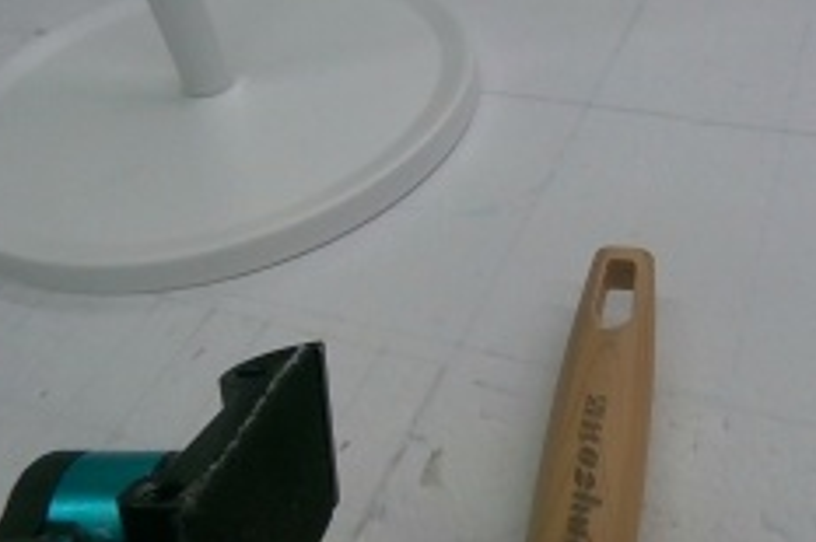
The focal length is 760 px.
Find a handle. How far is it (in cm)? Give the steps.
Location: (590, 473)
Endpoints: (538, 495), (639, 510)
Size in pixels = sqrt((639 - 538)^2 + (510 - 495)^2) = 102 px
Actual size: about 2.1 cm
Depth = focal length * actual size / size in pixels = 760 * 2.1 / 102 = 15.6 cm
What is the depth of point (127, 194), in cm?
25.5
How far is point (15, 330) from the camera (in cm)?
23.3
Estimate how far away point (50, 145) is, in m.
0.28
